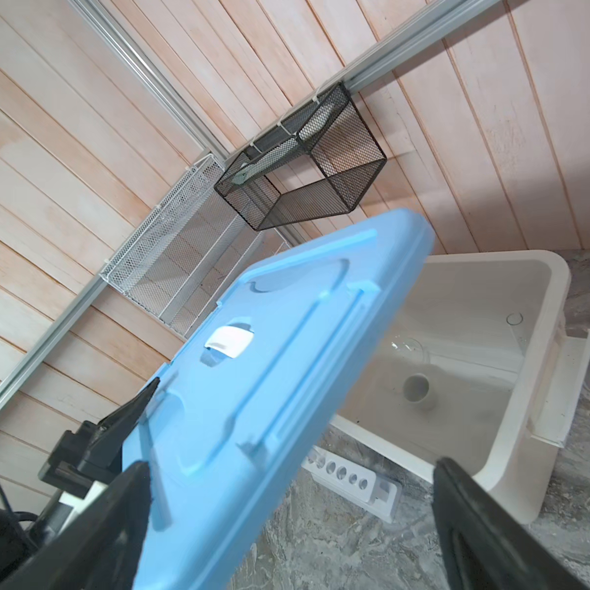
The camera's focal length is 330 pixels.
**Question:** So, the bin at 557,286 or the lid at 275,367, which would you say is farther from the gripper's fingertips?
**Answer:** bin

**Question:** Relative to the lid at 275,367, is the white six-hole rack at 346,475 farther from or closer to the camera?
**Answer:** farther

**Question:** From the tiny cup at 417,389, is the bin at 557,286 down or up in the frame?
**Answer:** up

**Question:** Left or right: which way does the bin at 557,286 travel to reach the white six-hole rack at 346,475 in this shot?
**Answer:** left

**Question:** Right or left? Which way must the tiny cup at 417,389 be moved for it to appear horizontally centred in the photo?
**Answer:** left

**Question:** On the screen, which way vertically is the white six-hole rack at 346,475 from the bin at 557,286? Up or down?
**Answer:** down

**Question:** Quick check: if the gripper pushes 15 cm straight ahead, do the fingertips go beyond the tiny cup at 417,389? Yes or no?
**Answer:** no

